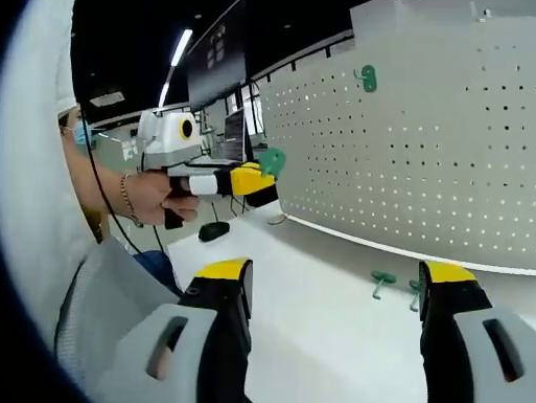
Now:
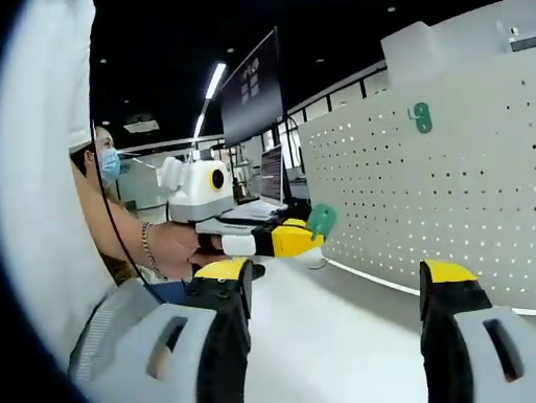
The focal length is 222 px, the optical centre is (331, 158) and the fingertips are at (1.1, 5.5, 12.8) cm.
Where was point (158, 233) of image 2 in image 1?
[135, 182]
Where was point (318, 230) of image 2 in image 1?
[268, 171]
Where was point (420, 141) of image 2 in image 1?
[366, 100]
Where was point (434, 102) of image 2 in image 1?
[381, 64]
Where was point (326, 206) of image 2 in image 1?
[277, 150]
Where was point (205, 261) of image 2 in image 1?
[176, 204]
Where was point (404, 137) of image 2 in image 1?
[352, 96]
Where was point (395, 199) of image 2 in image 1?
[345, 153]
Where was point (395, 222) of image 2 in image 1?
[345, 175]
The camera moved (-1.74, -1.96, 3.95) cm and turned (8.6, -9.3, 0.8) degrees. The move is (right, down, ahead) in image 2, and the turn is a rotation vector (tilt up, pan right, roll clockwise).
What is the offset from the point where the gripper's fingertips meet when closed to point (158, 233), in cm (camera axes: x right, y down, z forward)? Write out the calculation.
Match in image 1: (135, 182)
Lens distortion: too large to triangulate
Depth: about 18.8 cm
Right of the camera: about -20.2 cm
Down from the camera: about 8.7 cm
From the fingertips = (right, down, depth) - fingertips = (-20.2, 8.7, 18.8) - (1.1, 5.5, 12.8) = (-21.3, 3.2, 6.0) cm
Would closing now pinch that exact spot? no
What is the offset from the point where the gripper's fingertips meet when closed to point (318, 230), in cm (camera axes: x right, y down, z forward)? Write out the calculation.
Match in image 1: (268, 171)
Lens distortion: too large to triangulate
Depth: about 20.0 cm
Right of the camera: about -1.3 cm
Down from the camera: about 6.7 cm
From the fingertips = (right, down, depth) - fingertips = (-1.3, 6.7, 20.0) - (1.1, 5.5, 12.8) = (-2.4, 1.2, 7.2) cm
Would closing now pinch that exact spot? no
